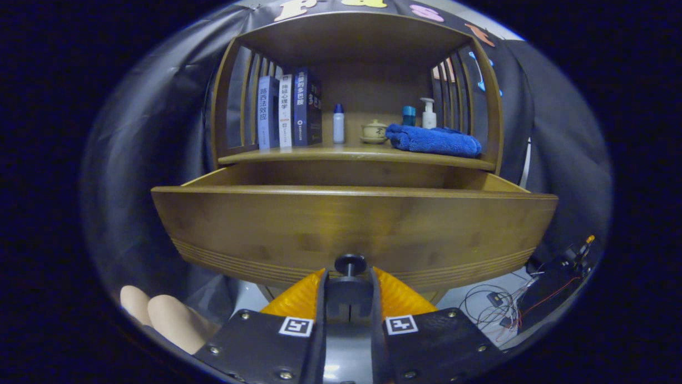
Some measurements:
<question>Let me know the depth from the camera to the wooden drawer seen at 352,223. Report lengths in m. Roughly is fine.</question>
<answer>I'd estimate 0.13 m.</answer>
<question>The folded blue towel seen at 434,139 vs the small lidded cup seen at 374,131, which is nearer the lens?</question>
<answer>The nearer one is the folded blue towel.</answer>
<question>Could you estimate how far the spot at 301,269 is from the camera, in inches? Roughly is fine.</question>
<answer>That's 6 in.</answer>
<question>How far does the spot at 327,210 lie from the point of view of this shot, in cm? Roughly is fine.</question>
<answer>That's 13 cm.</answer>
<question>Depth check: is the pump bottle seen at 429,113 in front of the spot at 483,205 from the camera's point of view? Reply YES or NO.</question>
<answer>NO</answer>
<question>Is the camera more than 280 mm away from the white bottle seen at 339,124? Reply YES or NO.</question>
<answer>YES</answer>
